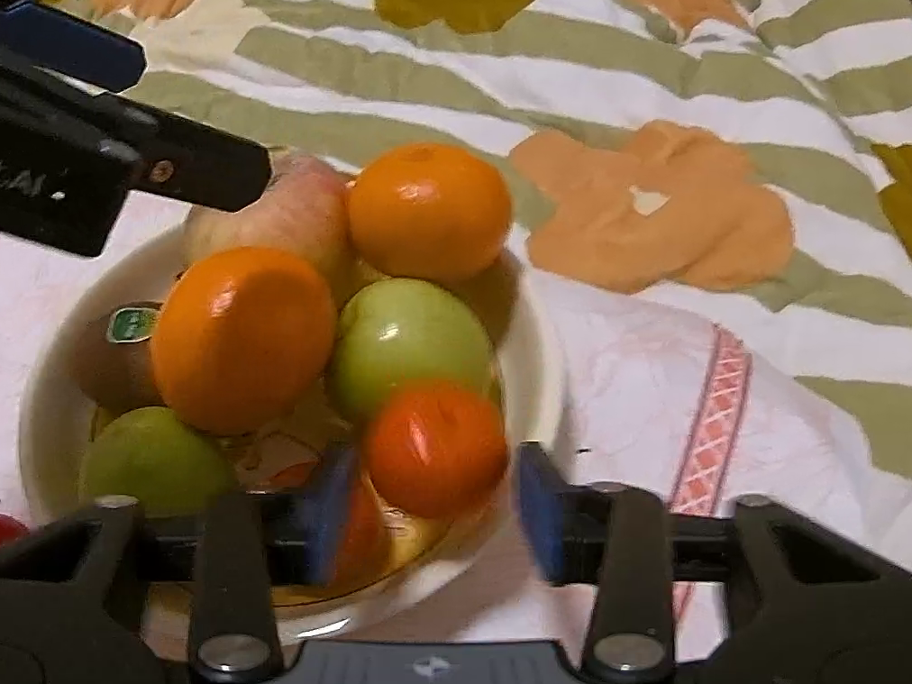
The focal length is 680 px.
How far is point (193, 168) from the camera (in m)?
0.138
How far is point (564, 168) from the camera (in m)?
0.624
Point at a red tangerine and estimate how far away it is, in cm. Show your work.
Pixel: (435, 445)
Opposite edges: (372, 418), (500, 482)
Size in pixels = √((500 − 372)² + (482 − 418)²) = 143 px
Physical size ≈ 3.0 cm
Distance from the camera = focal length × physical size / size in pixels = 680 × 3.0 / 143 = 14.3 cm
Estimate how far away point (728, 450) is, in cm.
22.4
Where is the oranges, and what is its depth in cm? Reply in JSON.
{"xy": [241, 337], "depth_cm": 18.0}
